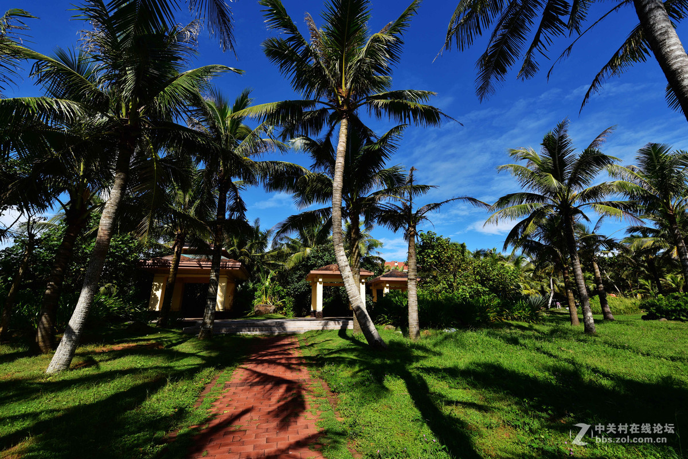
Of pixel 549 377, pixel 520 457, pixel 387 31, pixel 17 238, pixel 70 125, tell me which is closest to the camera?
pixel 520 457

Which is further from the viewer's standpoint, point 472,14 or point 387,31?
point 387,31

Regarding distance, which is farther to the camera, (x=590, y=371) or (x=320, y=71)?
(x=320, y=71)

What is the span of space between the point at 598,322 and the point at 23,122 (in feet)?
79.7

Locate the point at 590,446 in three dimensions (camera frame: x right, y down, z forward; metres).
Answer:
(2.81, 2.46, 3.19)

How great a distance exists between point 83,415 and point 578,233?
23.9 metres

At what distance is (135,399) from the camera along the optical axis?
14.6ft

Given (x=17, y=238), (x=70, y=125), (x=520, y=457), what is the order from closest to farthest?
(x=520, y=457) → (x=70, y=125) → (x=17, y=238)

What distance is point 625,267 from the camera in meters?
30.1

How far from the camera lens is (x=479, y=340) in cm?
894

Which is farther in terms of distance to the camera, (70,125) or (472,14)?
(70,125)

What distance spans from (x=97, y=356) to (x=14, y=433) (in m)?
4.48

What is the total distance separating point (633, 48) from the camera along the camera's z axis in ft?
16.9

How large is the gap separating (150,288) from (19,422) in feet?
50.7

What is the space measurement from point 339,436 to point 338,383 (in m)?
1.94

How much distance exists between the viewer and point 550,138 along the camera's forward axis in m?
12.4

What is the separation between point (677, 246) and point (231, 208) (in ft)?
59.8

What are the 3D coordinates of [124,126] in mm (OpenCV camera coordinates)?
(-5241, -2460, 6688)

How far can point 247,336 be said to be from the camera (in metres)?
11.4

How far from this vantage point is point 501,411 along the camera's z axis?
4.07 m

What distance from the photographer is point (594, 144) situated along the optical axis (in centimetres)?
1156

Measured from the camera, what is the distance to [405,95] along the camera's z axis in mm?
9172

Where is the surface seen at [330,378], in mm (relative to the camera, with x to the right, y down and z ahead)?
(-279, 3084, 5805)
